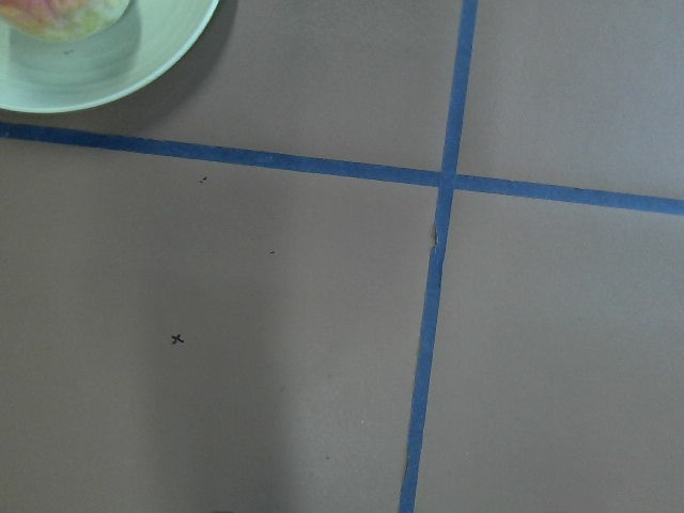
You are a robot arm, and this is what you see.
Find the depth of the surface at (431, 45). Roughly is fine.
Relative to the camera, the surface at (431, 45) sits at a depth of 32 centimeters.
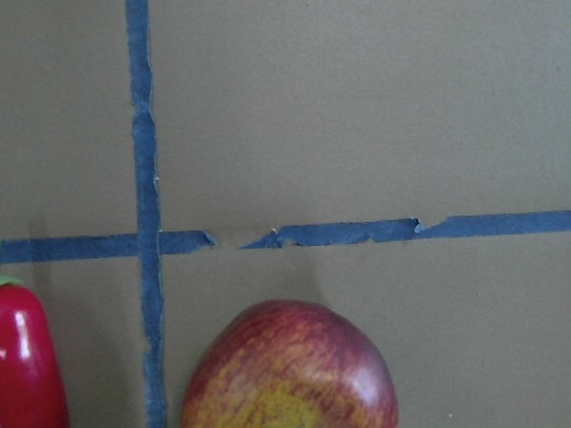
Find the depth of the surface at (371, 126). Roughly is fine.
Relative to the camera, the surface at (371, 126) sits at a depth of 23 centimeters.
